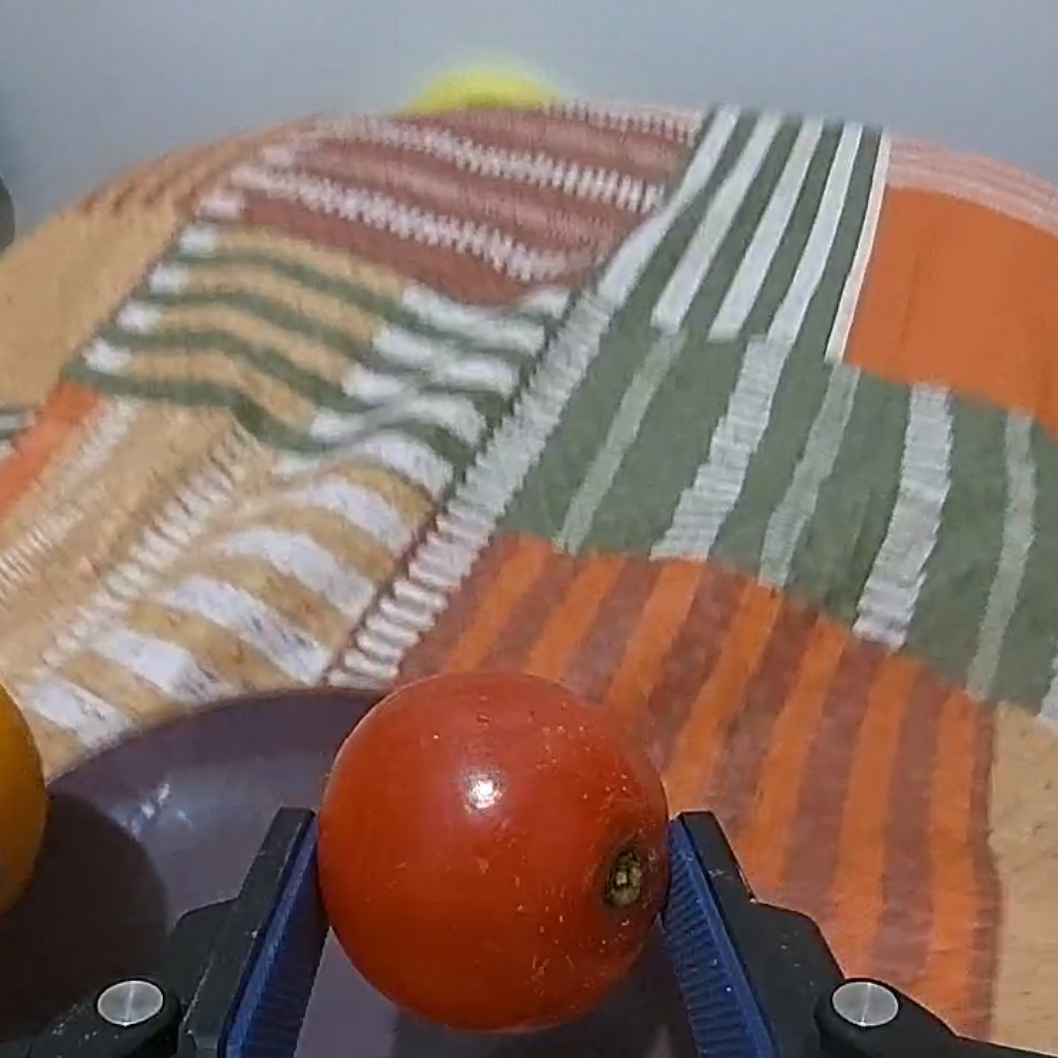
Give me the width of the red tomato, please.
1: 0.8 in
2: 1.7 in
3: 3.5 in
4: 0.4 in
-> 2
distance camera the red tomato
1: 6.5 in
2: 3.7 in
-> 2
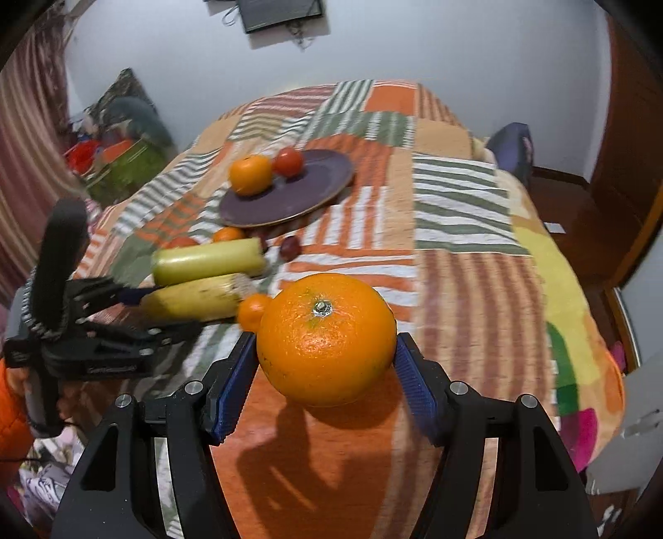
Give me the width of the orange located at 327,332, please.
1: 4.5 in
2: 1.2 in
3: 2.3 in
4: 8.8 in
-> 3
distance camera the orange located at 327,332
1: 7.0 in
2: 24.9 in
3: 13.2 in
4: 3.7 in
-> 4
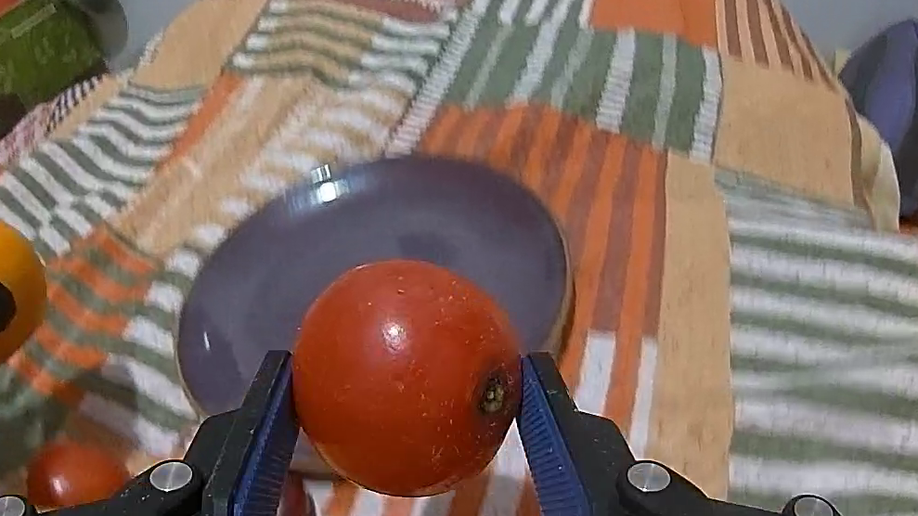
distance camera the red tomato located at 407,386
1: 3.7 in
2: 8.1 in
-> 1
